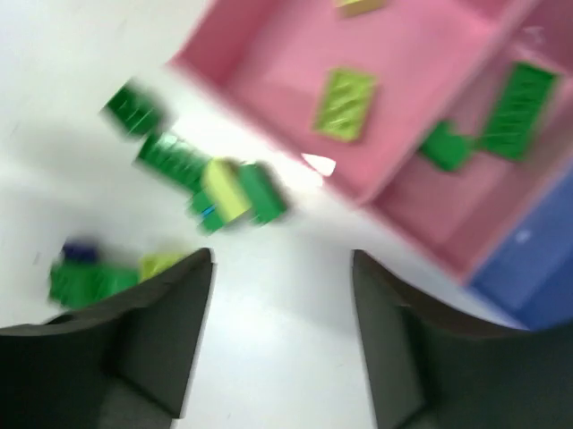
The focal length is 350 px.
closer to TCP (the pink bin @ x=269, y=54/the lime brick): The lime brick.
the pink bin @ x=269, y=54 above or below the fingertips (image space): Above.
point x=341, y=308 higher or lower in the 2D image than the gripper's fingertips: Lower.
